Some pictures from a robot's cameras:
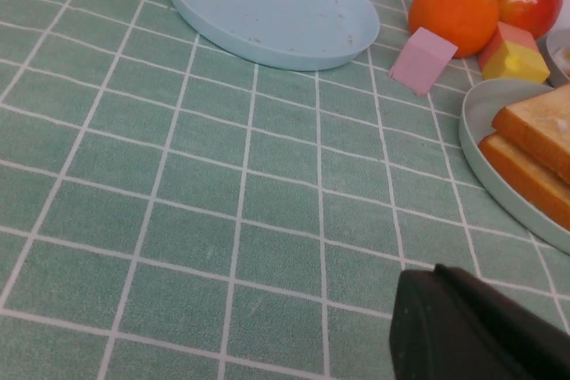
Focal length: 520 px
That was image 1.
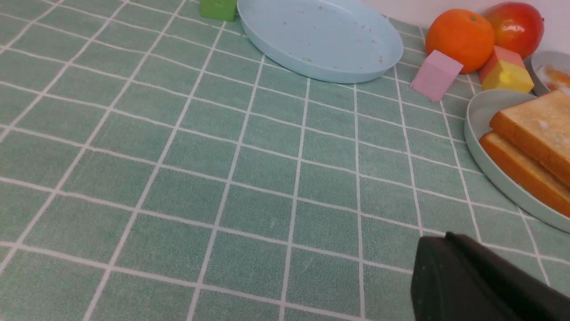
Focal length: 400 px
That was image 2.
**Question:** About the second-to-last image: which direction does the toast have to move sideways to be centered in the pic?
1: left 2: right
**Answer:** 1

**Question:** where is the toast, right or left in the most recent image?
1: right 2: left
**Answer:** 1

